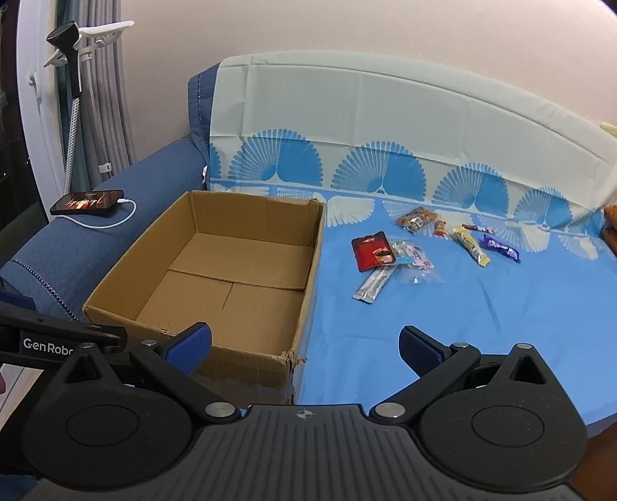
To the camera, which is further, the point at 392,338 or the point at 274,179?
the point at 274,179

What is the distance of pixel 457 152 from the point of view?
0.715 m

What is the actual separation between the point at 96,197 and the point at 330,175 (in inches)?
23.79

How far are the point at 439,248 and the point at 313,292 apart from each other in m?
0.415

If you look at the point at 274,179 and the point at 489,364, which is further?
the point at 274,179

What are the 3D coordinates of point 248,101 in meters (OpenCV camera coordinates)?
(-0.166, -0.442, 0.717)

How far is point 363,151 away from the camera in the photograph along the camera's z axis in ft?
2.474

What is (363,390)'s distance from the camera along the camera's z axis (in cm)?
36.5

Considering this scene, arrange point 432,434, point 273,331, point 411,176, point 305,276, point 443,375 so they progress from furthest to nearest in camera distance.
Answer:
point 411,176 > point 305,276 > point 273,331 > point 443,375 > point 432,434

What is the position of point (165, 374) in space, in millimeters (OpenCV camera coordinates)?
(-40, 33, 70)

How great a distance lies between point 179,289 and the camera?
1.539ft

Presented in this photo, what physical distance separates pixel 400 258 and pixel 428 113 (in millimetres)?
440

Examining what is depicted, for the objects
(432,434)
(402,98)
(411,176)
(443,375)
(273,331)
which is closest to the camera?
(432,434)

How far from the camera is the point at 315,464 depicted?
4.1 cm

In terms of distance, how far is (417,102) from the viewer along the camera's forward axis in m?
0.671

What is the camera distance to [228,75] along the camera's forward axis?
68.7 centimetres

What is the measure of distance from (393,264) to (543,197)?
0.666 metres

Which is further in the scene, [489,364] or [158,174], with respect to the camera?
[158,174]

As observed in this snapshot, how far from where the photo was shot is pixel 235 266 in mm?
528

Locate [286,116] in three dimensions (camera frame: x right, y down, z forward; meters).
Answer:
(-0.056, -0.394, 0.730)

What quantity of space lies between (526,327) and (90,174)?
132.6 cm

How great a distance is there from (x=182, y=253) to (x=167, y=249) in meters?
0.048

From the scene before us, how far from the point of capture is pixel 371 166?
2.528ft
